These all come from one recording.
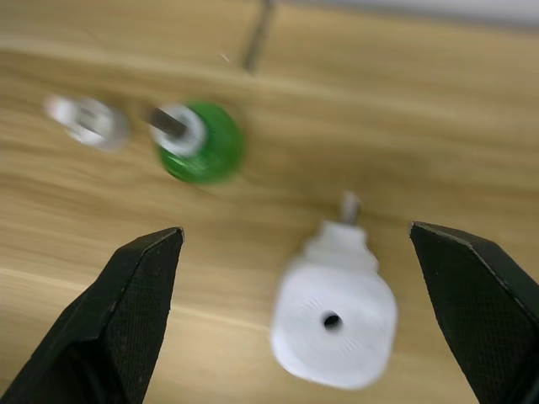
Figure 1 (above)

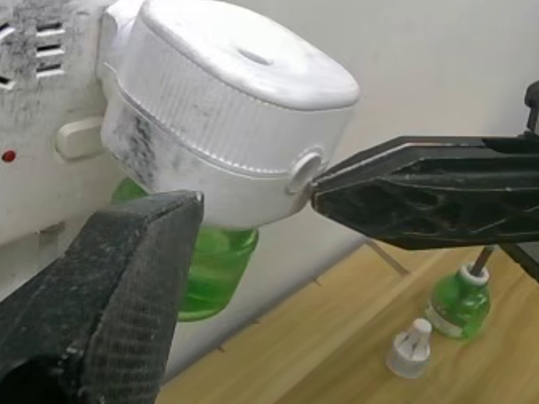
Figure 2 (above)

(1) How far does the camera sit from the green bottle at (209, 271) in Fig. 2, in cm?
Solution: 18.2 centimeters
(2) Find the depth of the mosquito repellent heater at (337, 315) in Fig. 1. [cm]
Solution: 14.0 centimeters
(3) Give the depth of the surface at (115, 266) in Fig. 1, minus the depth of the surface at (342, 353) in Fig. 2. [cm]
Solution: -34.2 centimeters
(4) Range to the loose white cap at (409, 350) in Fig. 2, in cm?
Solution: 40.8 centimeters
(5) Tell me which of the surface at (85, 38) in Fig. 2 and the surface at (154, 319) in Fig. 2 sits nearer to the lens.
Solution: the surface at (154, 319) in Fig. 2
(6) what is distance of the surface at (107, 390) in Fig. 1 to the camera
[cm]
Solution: 6.0 centimeters
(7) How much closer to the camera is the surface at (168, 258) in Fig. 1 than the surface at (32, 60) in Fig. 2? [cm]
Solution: 9.0 centimeters
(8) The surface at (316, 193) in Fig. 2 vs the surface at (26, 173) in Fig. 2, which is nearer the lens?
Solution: the surface at (316, 193) in Fig. 2
